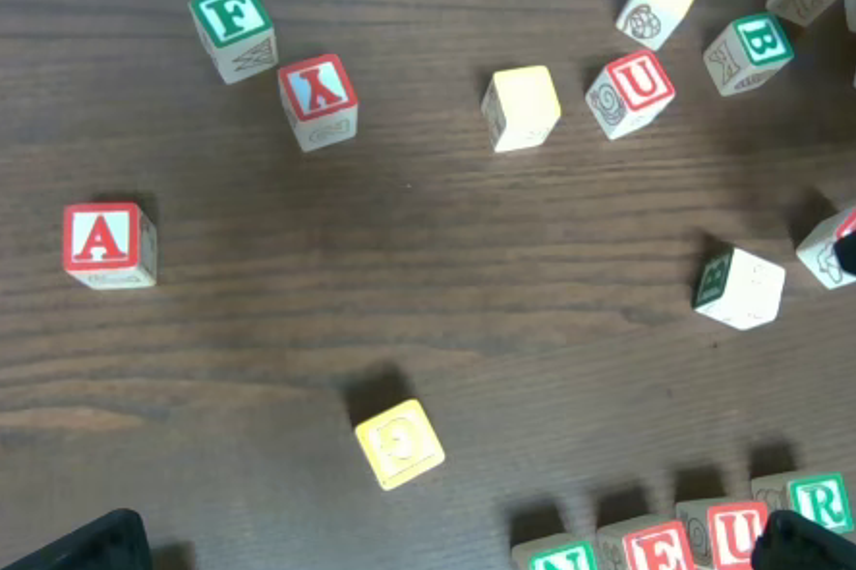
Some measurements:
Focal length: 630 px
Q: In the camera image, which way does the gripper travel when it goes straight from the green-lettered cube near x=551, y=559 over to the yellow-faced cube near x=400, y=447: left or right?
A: Left.
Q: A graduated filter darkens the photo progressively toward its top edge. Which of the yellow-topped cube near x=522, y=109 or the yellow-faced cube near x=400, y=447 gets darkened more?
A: The yellow-topped cube.
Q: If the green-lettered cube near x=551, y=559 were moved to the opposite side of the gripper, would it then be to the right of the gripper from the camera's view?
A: No.
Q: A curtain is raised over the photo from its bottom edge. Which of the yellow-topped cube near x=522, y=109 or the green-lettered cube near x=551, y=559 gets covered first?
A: The green-lettered cube.
